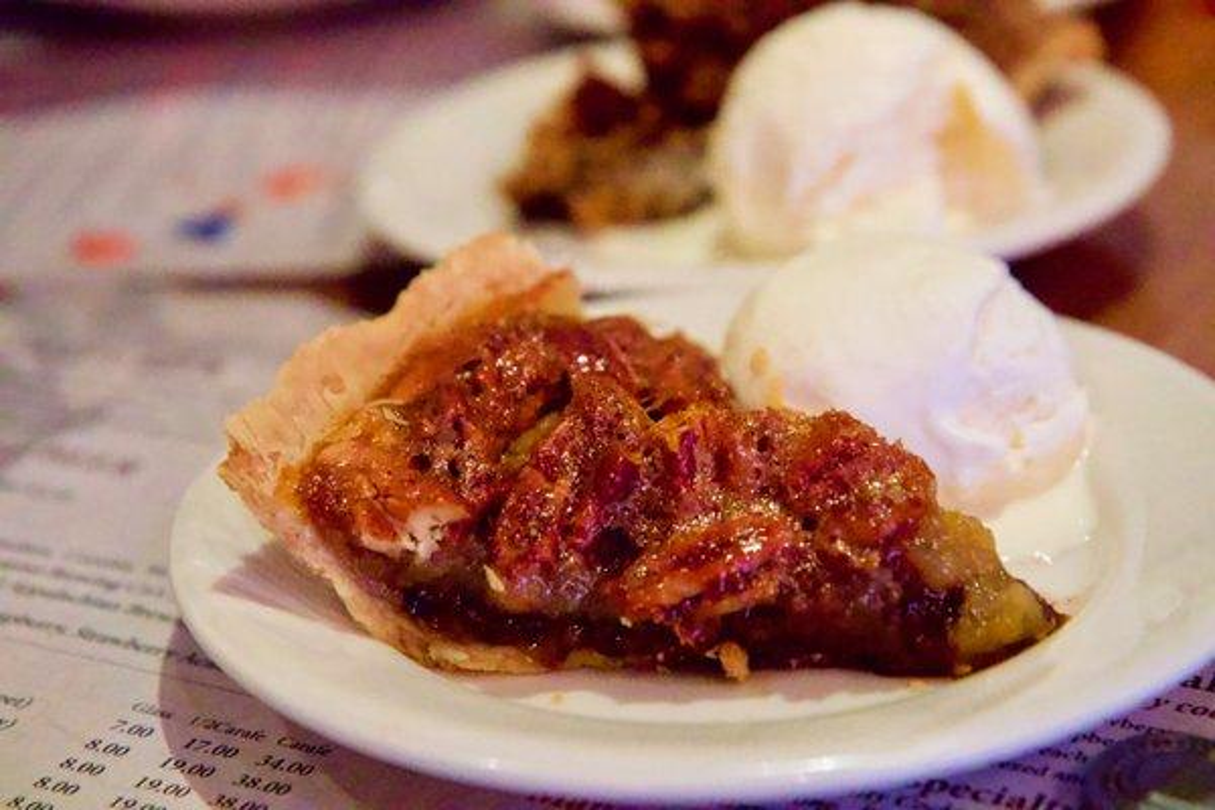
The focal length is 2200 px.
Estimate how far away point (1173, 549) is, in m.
0.299
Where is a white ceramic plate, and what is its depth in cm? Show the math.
Location: (687, 252)
Edges: (359, 191), (1161, 167)
Apparent span = sqrt((1161 - 359)^2 + (191 - 167)^2) = 802 px
Physical span ≈ 17.6 cm
Depth = focal length * physical span / apparent span = 2200 * 17.6 / 802 = 48.3 cm
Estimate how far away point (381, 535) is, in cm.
30.1
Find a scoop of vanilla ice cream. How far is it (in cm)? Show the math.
Location: (918, 363)
Edges: (756, 290), (1084, 432)
Apparent span = sqrt((1084 - 756)^2 + (432 - 290)^2) = 357 px
Physical span ≈ 5.4 cm
Depth = focal length * physical span / apparent span = 2200 * 5.4 / 357 = 33.3 cm
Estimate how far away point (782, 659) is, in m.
0.293
